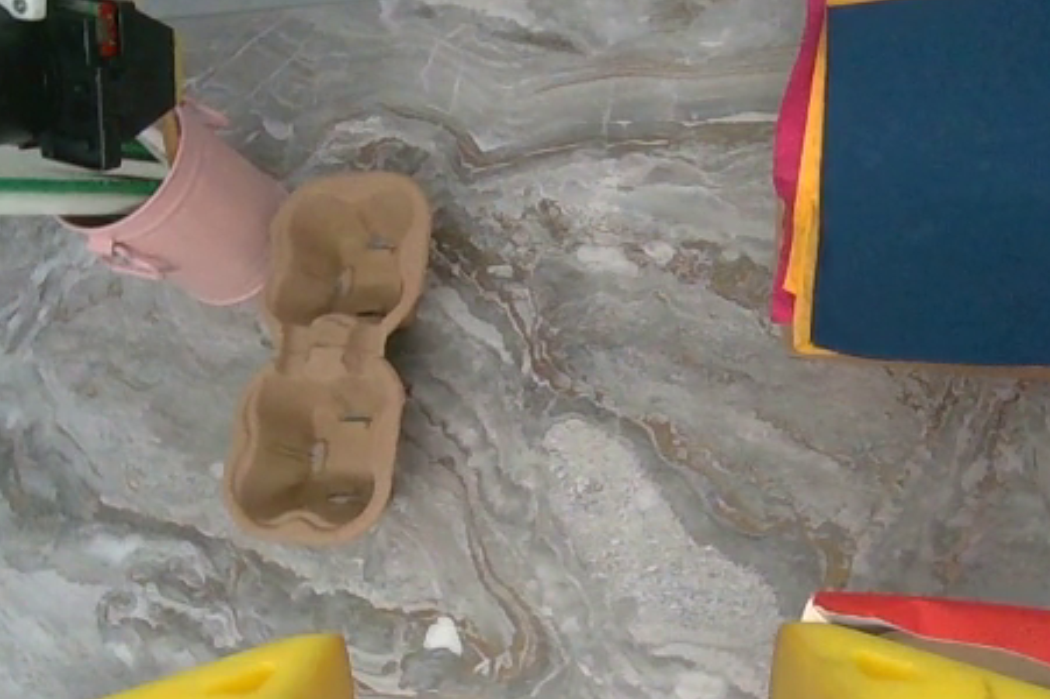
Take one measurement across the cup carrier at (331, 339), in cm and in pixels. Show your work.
True size: about 21.1 cm
Edge pixels: (300, 541), (357, 172)
Apparent size = sqrt((357 - 300)^2 + (541 - 172)^2) = 373 px
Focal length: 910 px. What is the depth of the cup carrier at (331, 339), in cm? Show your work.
Distance from the camera = focal length * true size / apparent size = 910 * 21.1 / 373 = 51.5 cm
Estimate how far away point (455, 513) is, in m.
0.49
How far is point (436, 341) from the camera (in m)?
0.53
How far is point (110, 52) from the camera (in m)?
0.36
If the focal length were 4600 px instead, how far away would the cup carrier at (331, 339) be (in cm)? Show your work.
Distance from the camera = focal length * true size / apparent size = 4600 * 21.1 / 373 = 260.2 cm
